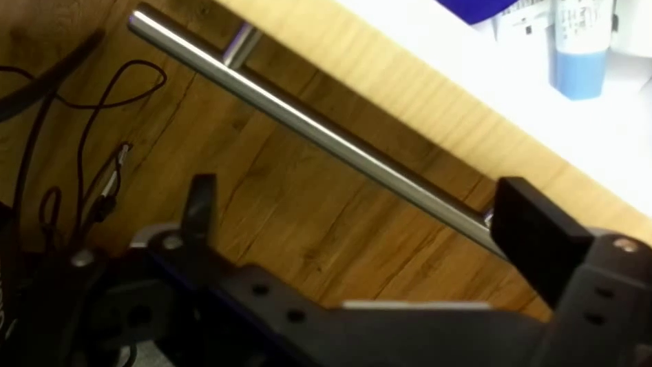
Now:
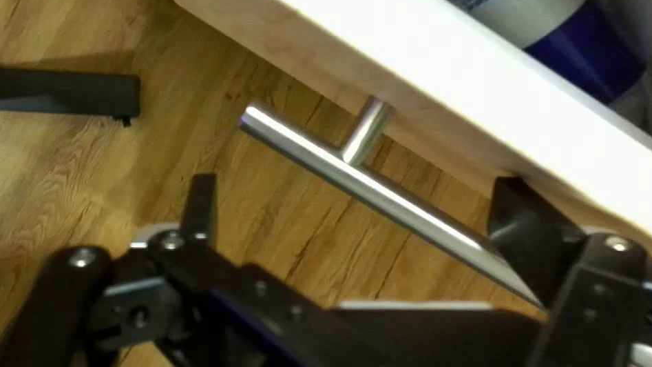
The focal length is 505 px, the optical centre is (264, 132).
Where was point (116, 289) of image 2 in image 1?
on the gripper
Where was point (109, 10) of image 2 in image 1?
out of view
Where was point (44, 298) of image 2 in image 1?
on the gripper
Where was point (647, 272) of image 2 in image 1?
on the gripper
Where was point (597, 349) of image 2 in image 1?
on the gripper
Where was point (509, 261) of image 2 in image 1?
on the gripper
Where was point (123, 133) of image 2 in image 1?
out of view
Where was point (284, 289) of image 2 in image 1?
on the gripper
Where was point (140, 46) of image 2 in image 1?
out of view
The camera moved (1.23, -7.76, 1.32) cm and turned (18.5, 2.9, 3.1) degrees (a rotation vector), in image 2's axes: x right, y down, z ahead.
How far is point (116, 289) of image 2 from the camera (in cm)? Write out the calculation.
In image 1: it moves with the camera, so can't triangulate
Estimated depth ≈ 10.9 cm
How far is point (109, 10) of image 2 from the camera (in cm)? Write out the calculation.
In image 1: out of view, so can't triangulate
Estimated depth ≈ 86.7 cm
